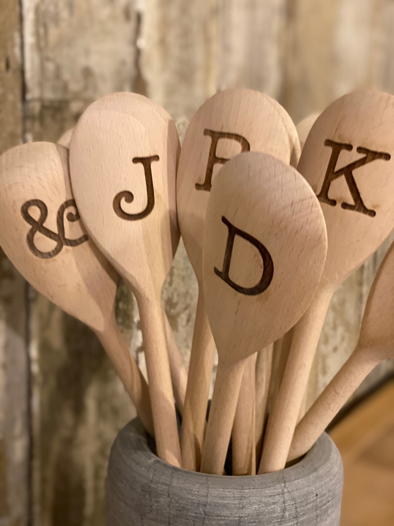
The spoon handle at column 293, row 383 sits 37 centimeters from the camera.
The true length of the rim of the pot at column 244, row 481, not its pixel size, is 12 centimeters.
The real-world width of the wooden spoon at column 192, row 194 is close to 6 centimeters.
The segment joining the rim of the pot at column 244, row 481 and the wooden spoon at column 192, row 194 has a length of 14 centimeters.
